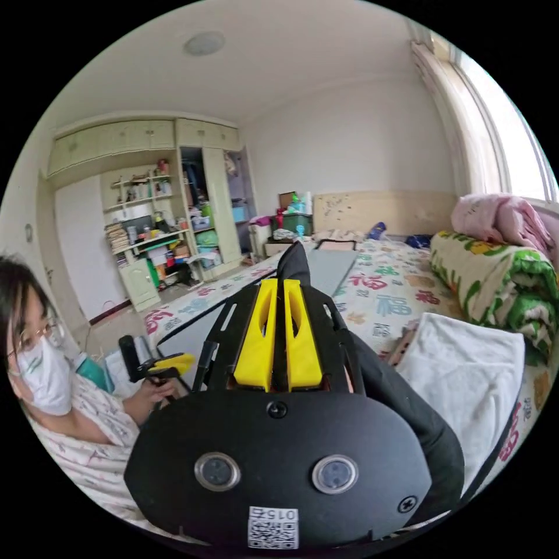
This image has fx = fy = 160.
closest to lens, the point at 198,235 or the point at 300,156: point at 300,156
the point at 242,346 z distance from camera (m): 0.07
straight-line distance the point at 242,346 to the point at 274,247 (m): 2.85
the point at 310,342 z-depth (m): 0.07
